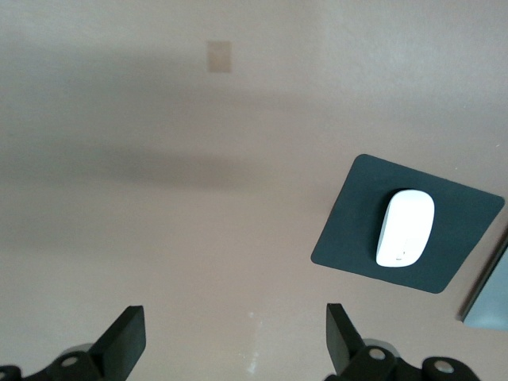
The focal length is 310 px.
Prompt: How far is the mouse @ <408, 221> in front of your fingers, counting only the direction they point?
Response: 8.1 in

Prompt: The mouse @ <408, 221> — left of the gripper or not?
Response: nope

